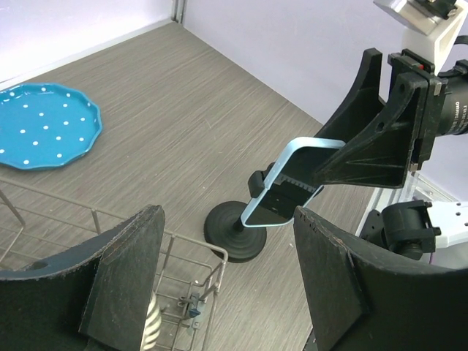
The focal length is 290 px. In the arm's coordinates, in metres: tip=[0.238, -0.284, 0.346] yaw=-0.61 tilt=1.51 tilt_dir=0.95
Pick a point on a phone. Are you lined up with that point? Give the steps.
Phone: pixel (289, 189)
Where the gripper would land if lowered vertically: (172, 322)
Offset right in the picture ≈ 0.096 m
Offset up in the picture ≈ 0.100 m
Picture right, in the arm's axes = (cos(yaw), sin(yaw)) = (cos(-0.61), sin(-0.61)) = (0.820, -0.573)
Picture up, in the arm's axes = (-sin(yaw), cos(yaw)) = (0.573, 0.820)
Move = offset right · picture right + offset up · picture up = 0.096 · (0.820, -0.573) + 0.100 · (0.573, 0.820) = (0.136, 0.027) m
Target = tip + move = (0.238, -0.284) + (0.136, 0.027) = (0.374, -0.257) m
Distance to move = √(0.136² + 0.027²) = 0.139 m
Lined up (within 0.02 m)? 0.139 ≥ 0.02, so no
